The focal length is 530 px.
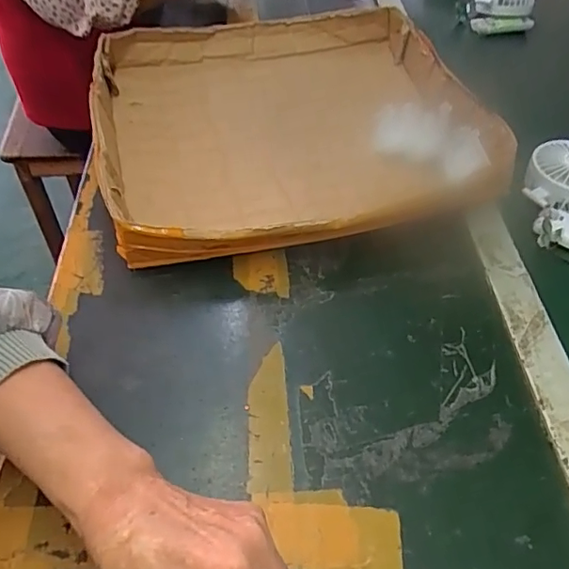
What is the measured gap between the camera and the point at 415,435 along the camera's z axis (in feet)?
1.298

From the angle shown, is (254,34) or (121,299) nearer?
(121,299)

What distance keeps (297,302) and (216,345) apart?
0.082m

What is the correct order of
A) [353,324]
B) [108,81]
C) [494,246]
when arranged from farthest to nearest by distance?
[108,81] > [494,246] > [353,324]

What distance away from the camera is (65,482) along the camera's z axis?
0.277m

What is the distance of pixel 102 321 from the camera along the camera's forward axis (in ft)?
1.495

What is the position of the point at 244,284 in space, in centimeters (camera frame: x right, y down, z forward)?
(-3.5, 0.0, 48.3)

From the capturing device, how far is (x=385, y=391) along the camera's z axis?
418 mm

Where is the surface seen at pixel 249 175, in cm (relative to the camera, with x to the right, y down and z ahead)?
(-3.4, -10.8, 53.1)

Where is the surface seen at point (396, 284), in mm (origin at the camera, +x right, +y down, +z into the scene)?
(105, 0, 492)

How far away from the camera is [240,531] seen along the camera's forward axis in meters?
0.258

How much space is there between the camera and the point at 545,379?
0.422 metres

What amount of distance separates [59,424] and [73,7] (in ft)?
1.739

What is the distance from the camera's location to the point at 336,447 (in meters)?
0.388

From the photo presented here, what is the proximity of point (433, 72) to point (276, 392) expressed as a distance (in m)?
0.457

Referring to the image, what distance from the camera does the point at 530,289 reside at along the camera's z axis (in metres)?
0.484

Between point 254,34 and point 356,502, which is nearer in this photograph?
point 356,502

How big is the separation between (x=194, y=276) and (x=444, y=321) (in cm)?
23.0

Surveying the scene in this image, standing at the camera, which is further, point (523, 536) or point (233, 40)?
point (233, 40)

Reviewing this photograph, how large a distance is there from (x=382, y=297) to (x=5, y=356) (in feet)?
0.993

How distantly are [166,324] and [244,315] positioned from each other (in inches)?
2.63

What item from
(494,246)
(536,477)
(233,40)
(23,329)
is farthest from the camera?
(233,40)

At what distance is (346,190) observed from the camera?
586mm
